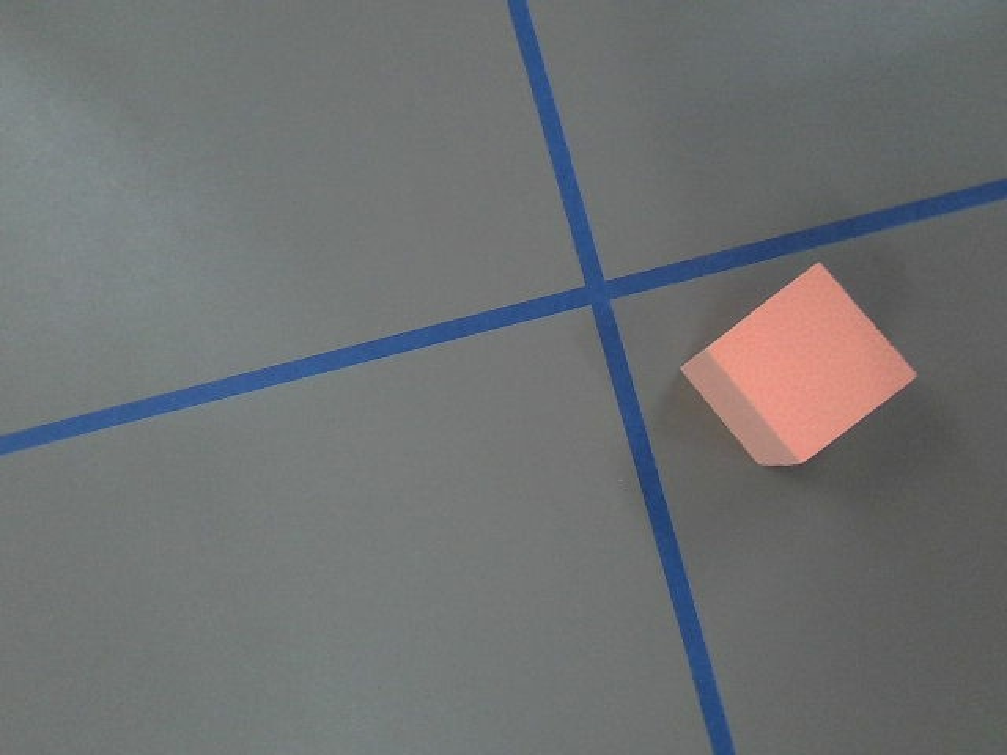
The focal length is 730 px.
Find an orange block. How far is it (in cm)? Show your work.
Pixel: (798, 365)
Endpoints: (727, 427), (868, 318)
Size in the image = √((868 − 727)² + (427 − 318)²) = 178 px
Physical size ≈ 7.9 cm
Distance from the camera = focal length × physical size ÷ size in the image = 730 × 7.9 ÷ 178 = 32.4 cm
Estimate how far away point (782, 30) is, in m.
0.380
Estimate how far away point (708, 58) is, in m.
0.382
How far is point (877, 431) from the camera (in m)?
0.357
